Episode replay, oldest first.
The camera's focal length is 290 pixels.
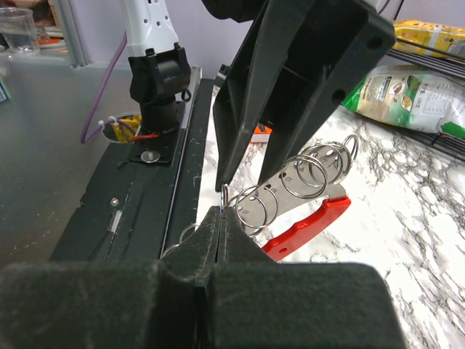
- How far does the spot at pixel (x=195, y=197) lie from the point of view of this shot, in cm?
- 41.8 centimeters.
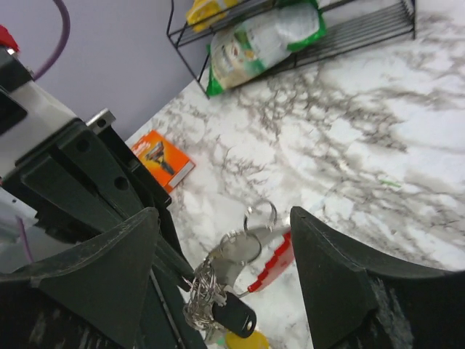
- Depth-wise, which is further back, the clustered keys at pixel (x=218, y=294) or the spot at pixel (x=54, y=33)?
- The spot at pixel (x=54, y=33).
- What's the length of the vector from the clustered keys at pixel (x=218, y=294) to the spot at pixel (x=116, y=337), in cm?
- 9.9 centimeters.
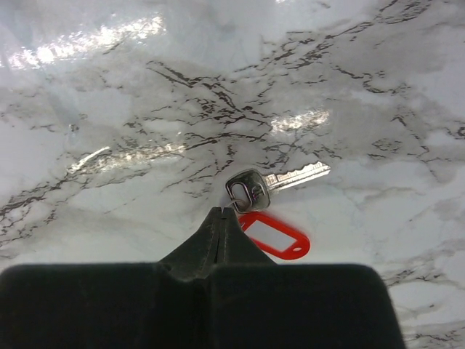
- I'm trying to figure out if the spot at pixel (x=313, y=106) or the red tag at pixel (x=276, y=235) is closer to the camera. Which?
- The spot at pixel (x=313, y=106).
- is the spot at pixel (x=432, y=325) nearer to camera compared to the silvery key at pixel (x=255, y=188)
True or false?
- False.
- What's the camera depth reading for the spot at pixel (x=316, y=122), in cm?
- 13.3 centimeters.
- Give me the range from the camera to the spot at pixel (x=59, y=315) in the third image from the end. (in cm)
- 3.1 centimeters.
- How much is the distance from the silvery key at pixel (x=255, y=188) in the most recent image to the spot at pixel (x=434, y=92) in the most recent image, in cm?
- 9.3 centimeters.
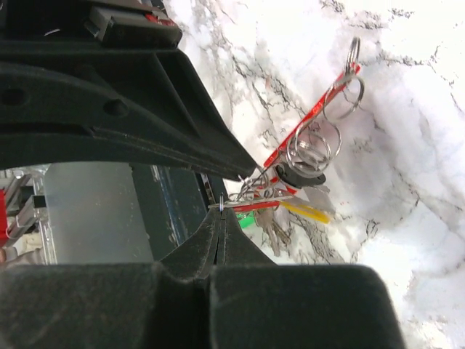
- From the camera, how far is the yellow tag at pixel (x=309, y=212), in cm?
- 23.1 centimeters.
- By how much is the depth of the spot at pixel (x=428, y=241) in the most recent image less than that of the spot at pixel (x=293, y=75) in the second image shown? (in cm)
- 39.7 centimeters.
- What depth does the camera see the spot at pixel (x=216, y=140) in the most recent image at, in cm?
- 15.3 centimeters.
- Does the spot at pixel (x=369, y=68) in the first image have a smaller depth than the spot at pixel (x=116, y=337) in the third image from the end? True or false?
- False.
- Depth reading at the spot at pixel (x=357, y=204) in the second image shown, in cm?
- 38.4 centimeters.
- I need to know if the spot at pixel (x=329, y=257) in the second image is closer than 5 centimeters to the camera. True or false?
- False.
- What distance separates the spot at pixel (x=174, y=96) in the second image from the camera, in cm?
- 78.0 centimeters.
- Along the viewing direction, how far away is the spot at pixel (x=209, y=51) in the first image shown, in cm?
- 71.6 centimeters.
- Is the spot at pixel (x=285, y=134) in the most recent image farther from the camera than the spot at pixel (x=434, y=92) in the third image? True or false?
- True.
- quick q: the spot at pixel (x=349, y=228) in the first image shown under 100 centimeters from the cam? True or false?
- True.
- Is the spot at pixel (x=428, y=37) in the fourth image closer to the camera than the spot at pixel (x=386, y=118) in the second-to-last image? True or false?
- False.
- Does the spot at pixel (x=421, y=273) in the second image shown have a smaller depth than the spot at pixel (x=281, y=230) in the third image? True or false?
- True.
